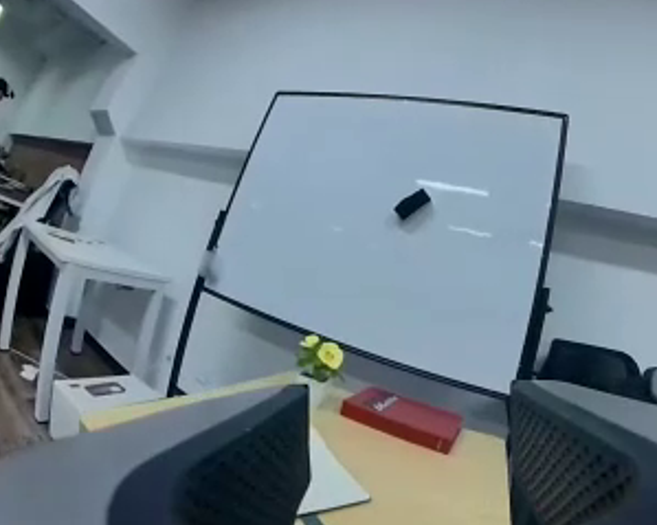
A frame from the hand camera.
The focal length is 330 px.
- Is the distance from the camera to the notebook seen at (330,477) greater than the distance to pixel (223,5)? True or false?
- false
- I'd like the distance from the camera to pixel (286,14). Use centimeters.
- around 185.4 cm
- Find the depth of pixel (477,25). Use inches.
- around 47.3 in
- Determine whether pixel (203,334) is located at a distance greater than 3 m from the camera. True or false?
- false
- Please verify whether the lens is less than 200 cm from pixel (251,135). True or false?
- true
